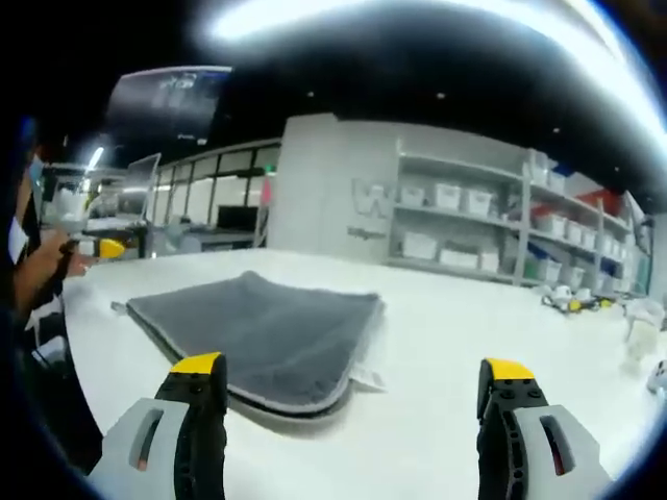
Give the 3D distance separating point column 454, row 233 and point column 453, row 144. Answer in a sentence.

It comes to 1.26 metres.

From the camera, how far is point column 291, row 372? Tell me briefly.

Estimated at 0.18 metres.

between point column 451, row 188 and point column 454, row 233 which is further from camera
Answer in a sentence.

My answer is point column 454, row 233.

